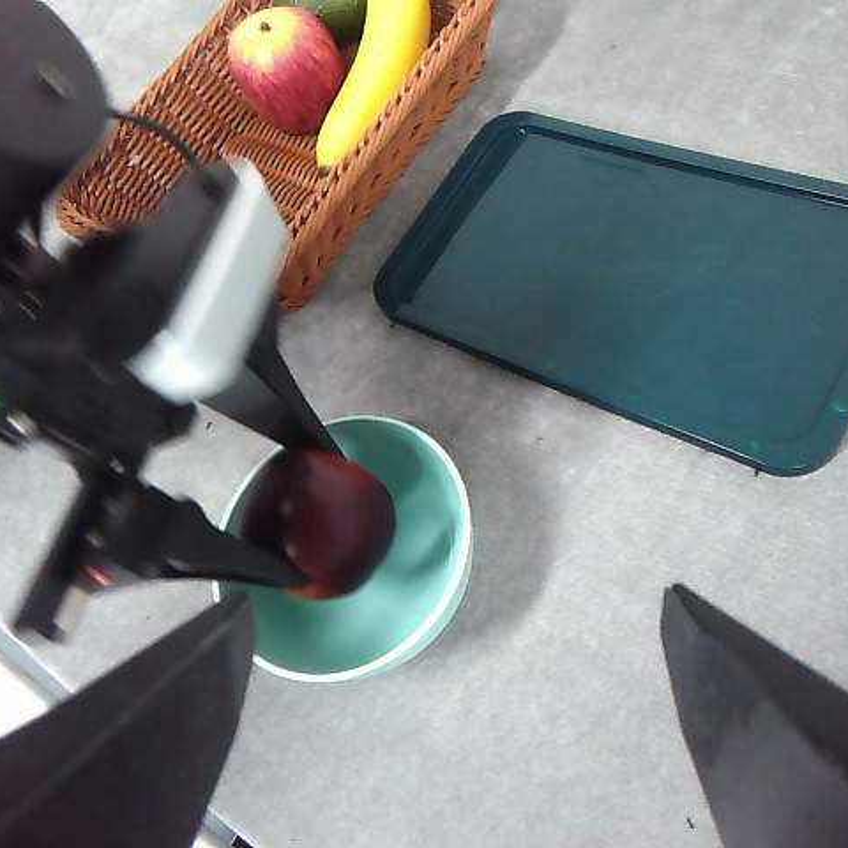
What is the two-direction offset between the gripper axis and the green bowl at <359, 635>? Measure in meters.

left 0.05 / down 0.15

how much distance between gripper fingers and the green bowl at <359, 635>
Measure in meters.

0.26

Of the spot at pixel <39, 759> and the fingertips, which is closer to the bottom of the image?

the spot at pixel <39, 759>

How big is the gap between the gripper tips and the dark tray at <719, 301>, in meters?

0.32

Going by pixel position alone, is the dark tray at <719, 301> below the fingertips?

no

